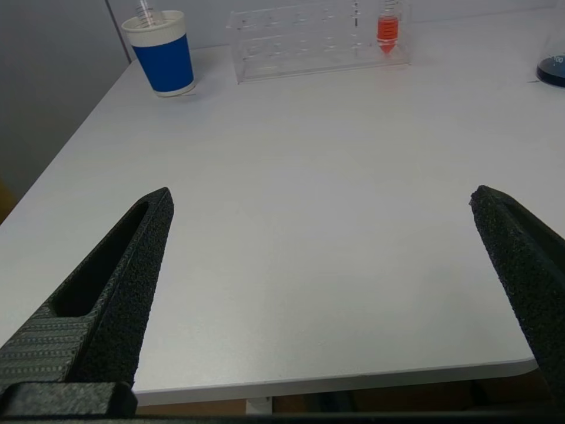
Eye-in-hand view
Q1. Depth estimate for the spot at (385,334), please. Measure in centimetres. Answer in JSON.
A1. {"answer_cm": 22.3}

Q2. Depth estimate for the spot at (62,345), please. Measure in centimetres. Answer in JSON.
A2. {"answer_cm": 7.0}

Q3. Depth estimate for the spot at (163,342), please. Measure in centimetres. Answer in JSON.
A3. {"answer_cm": 24.1}

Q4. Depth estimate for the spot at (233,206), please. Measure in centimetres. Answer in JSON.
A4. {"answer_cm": 33.1}

